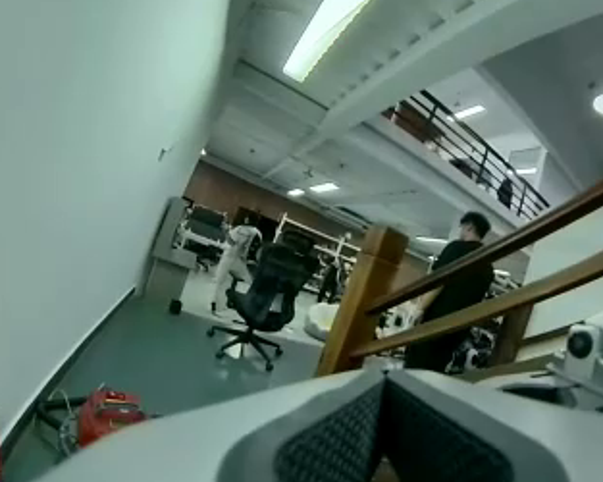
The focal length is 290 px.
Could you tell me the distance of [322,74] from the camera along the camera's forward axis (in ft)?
8.431

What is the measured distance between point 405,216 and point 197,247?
4.077 metres

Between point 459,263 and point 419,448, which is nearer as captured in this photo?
point 419,448

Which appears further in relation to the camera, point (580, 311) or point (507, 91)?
point (507, 91)

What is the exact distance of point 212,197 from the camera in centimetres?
621.4

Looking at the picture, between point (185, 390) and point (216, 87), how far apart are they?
2.531 meters

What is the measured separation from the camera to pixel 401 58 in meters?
1.766

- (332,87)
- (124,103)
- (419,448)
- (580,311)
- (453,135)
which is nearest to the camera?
(419,448)

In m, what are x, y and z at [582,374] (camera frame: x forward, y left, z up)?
(0.107, -0.153, -0.081)

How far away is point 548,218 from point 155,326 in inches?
107.91

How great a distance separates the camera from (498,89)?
359.5 centimetres

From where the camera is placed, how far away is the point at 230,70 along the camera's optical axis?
2766 millimetres

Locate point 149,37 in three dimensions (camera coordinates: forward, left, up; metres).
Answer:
(0.951, 0.613, 0.743)

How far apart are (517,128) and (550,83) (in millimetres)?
1340

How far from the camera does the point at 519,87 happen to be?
11.055 feet

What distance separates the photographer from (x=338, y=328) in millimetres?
1363

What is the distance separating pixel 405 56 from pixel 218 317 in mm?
3082

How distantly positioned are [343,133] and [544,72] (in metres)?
3.166

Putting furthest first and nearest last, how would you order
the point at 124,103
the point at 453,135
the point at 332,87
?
the point at 453,135 → the point at 332,87 → the point at 124,103

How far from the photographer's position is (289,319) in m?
2.484

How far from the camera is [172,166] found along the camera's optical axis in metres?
2.518

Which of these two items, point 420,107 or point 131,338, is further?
point 420,107

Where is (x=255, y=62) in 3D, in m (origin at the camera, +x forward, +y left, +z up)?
(2.848, 0.561, 1.862)
